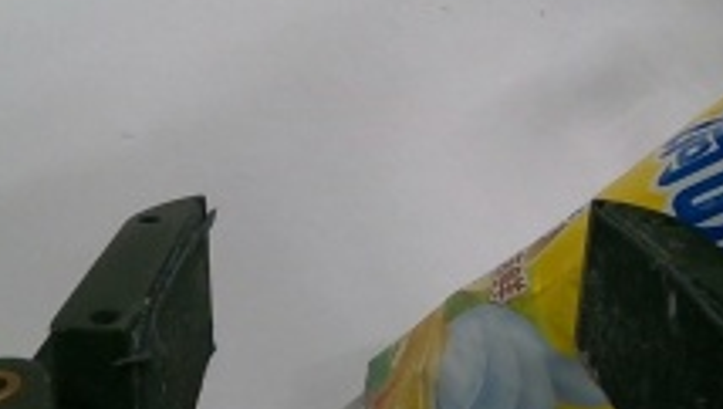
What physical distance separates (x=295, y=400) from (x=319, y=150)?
0.285 feet

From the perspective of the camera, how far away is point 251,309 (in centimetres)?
20.2

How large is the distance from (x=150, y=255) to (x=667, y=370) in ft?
0.197

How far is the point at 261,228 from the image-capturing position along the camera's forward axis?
0.218 m

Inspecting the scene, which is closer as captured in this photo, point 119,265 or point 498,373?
point 119,265

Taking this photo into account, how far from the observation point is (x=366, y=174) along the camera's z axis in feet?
0.811

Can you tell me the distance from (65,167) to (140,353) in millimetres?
146

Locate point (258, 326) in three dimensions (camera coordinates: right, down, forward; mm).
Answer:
(-29, 34, 200)

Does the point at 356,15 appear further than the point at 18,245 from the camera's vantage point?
Yes

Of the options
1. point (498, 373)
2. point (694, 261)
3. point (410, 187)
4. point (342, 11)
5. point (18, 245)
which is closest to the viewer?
point (694, 261)

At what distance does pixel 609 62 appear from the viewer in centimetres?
34.4

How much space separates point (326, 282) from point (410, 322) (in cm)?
2.9

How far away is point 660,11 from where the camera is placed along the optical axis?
0.387 meters

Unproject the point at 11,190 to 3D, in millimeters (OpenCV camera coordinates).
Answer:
(-94, -4, 190)

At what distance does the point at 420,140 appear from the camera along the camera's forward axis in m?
0.266

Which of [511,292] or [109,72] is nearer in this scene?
[511,292]

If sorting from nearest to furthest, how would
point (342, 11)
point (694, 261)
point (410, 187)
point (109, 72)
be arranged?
point (694, 261), point (109, 72), point (410, 187), point (342, 11)

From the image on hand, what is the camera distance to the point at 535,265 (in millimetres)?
138

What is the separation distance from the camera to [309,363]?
20.1cm

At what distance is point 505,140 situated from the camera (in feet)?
0.937

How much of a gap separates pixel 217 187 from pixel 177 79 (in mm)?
41

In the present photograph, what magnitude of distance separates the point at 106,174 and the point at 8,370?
0.144 metres

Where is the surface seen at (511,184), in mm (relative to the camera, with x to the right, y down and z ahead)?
(55, -7, 275)
